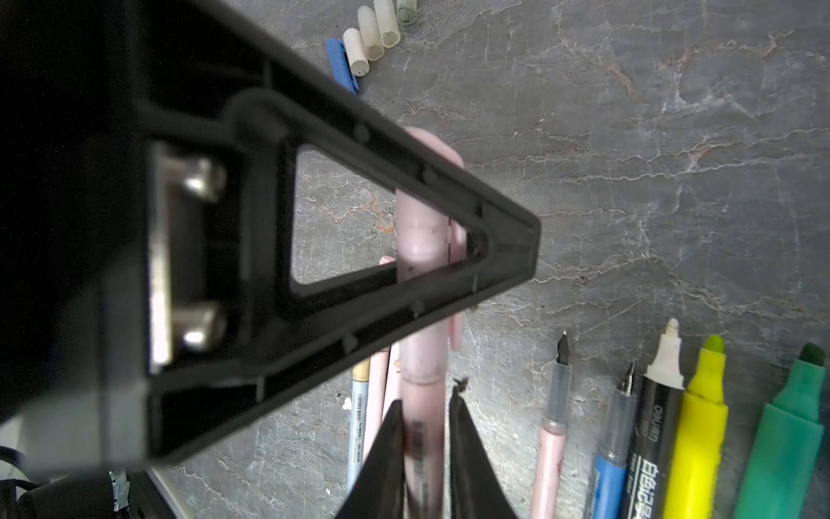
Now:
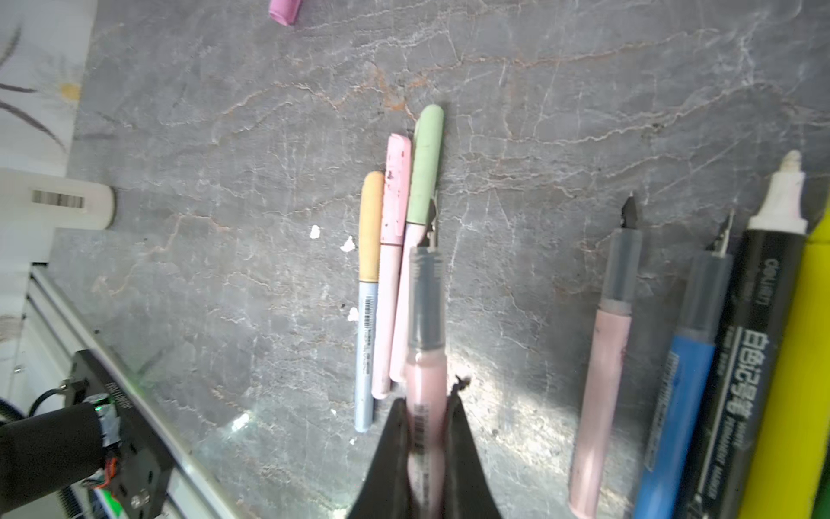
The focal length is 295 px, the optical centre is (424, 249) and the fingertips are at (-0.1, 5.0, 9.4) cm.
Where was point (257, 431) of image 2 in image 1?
[259, 504]
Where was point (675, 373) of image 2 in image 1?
[597, 487]
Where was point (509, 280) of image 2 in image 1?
[474, 389]
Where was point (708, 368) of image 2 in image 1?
[621, 486]
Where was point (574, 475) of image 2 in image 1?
out of view
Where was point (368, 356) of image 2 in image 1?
[359, 446]
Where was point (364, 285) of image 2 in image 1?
[357, 383]
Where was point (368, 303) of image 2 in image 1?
[360, 399]
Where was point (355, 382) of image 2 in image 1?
[348, 467]
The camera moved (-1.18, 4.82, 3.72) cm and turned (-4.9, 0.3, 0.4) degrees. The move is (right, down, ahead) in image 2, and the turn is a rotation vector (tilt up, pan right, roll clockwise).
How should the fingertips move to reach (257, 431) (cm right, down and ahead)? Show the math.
Match in image 1: (259, 504)
Lens distortion: small, but non-square pixels can throw off triangulation
Depth ≈ 21.3 cm
Right of the camera ≈ -12.2 cm
Down from the camera ≈ 12.4 cm
From the fingertips = (right, down, depth) − fingertips = (-12.2, 12.4, 21.3) − (-0.1, 5.0, 9.4) = (-12.1, 7.4, 11.9) cm
Between the fingers? no
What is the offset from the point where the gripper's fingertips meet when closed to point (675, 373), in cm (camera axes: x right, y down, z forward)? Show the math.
Match in image 1: (597, 487)
Lens distortion: small
With the camera's turn undone = (597, 487) rotated by (4.9, -0.3, -0.4) degrees = (586, 446)
Parallax in x = 586 − 675 = -89 px
Pixels from centre = 586 − 424 = 162 px
Depth = (focal length × move right − pixels from centre × move ahead) ÷ parallax = (295 × (-1.18) − 162 × 3.72) ÷ (-89) = (-348.1 − 602.64) ÷ (-89) = -950.74 ÷ (-89) = 10.7 cm
Right of the camera ≈ 9.1 cm
Down from the camera ≈ 4.2 cm
From the fingertips = (right, down, depth) − fingertips = (9.1, 4.2, 10.7) − (-0.1, 5.0, 9.4) = (9.2, -0.8, 1.3) cm
Between the fingers? no
